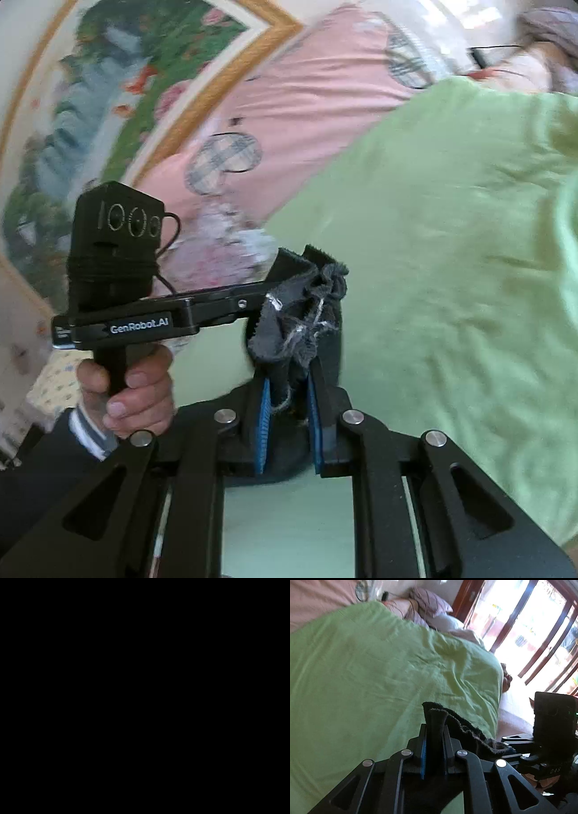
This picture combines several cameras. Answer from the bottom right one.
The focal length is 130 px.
> Guess how far the black pants at column 436, row 722 is from the lens.
A: 11.0 cm
B: 16.2 cm
A
> Guess how far the spot at pixel column 394, row 641 is from the lens.
A: 18.7 cm
B: 34.9 cm
B
> Guess how far the spot at pixel column 460, row 750 is from the lens.
A: 11.1 cm
B: 16.6 cm
C: 7.4 cm
D: 4.9 cm
C
> Guess how far the green bedspread at column 364, row 680 is from the lens.
A: 24.2 cm
B: 42.2 cm
A
> Guess how far the spot at pixel column 485, row 595 is from the lens.
A: 119.0 cm
B: 72.1 cm
A
> Guess how far the spot at pixel column 506, row 630 is from the lens.
A: 138.9 cm
B: 76.0 cm
C: 253.6 cm
A
> Looking at this photo, what's the depth of the spot at pixel column 392, row 761?
A: 6.4 cm
B: 0.9 cm
C: 1.8 cm
D: 3.4 cm
A
